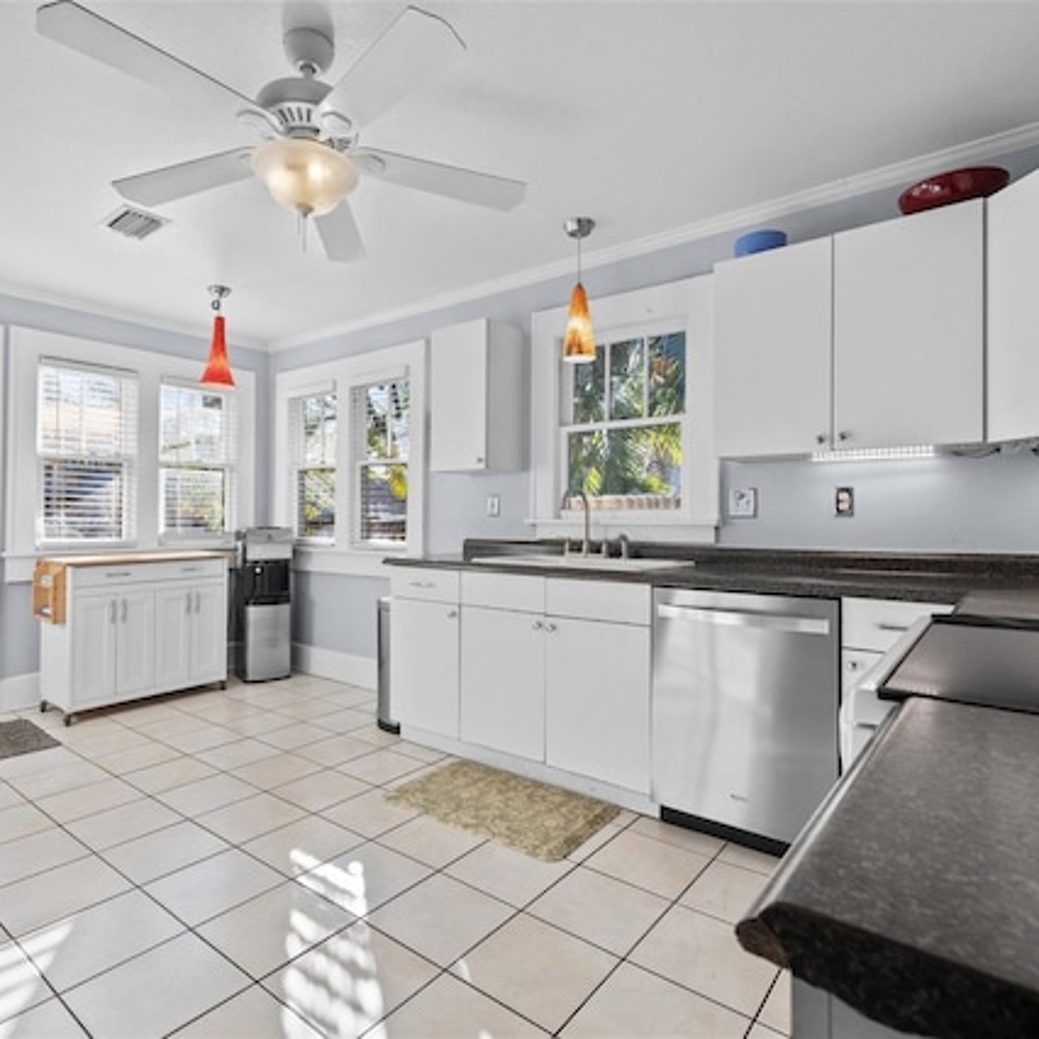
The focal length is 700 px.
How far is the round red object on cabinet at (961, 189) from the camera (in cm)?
239.1
